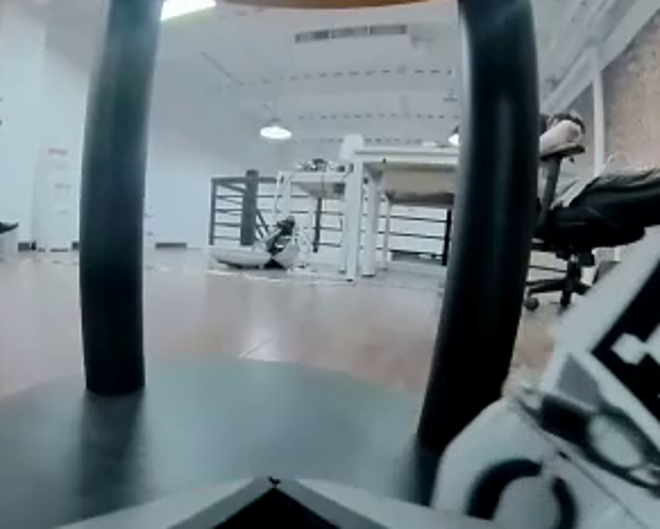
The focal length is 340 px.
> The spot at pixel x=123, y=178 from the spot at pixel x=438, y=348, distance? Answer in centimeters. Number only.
37.3
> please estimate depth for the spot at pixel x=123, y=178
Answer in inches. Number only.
12.9
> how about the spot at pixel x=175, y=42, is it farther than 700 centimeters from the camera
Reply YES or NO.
NO.
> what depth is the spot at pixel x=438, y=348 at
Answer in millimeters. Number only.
333
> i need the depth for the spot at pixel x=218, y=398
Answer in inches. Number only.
14.8
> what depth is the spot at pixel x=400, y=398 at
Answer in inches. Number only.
17.3
